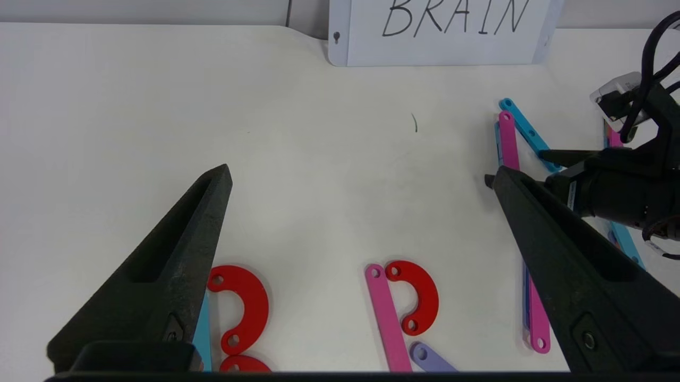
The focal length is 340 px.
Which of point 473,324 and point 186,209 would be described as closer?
point 186,209

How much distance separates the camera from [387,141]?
0.393 m

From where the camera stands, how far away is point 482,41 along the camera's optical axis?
461mm

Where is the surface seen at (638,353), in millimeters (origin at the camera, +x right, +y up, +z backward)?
(57, -31, -64)

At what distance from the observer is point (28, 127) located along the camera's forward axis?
1.012ft

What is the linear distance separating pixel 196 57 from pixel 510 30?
1.340ft

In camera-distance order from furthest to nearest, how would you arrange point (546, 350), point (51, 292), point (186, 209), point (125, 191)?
point (546, 350), point (125, 191), point (51, 292), point (186, 209)

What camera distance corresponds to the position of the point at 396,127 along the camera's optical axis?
0.404 meters

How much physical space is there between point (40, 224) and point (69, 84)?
145 mm

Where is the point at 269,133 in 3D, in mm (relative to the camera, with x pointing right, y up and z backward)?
(-71, 58, -362)

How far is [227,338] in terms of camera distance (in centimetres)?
27.1

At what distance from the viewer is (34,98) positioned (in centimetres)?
32.1

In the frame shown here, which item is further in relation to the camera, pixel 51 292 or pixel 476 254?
pixel 476 254

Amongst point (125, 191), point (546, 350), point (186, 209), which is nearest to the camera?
point (186, 209)

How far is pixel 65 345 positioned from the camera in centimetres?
6.1

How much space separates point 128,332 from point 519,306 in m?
0.376

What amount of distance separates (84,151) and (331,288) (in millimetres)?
258

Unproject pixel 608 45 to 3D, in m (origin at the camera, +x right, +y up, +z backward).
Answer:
(0.471, 0.249, -0.588)

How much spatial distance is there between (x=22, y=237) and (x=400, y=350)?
0.325 metres

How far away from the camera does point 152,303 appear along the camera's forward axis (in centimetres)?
7.0

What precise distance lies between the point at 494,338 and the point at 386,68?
0.332 meters

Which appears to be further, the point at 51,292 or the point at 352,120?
the point at 352,120

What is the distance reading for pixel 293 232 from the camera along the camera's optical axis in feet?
1.064
